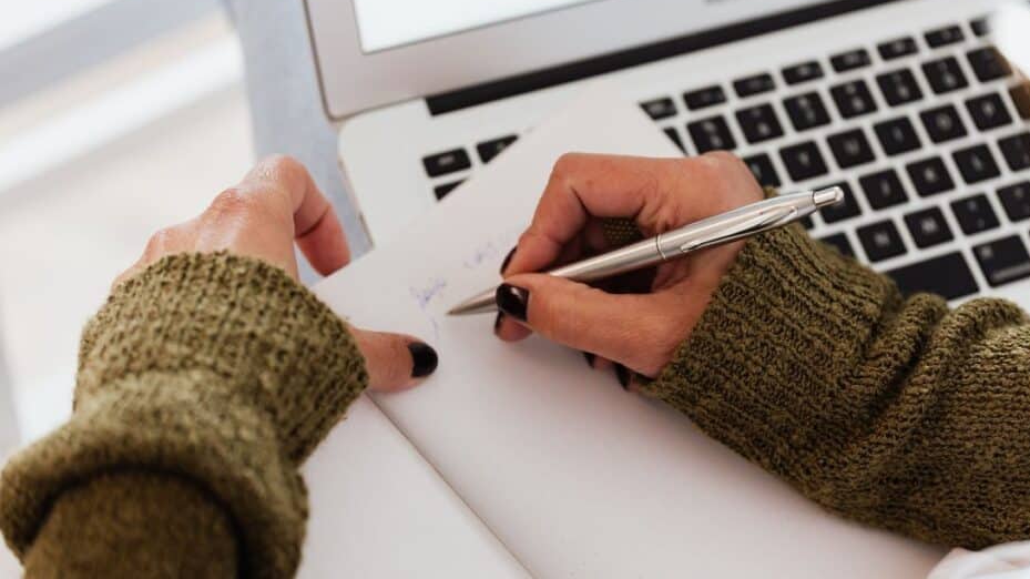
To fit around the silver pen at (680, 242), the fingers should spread 0.9cm.
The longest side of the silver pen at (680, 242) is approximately 13.3cm.
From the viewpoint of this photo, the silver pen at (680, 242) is 49.2cm away.
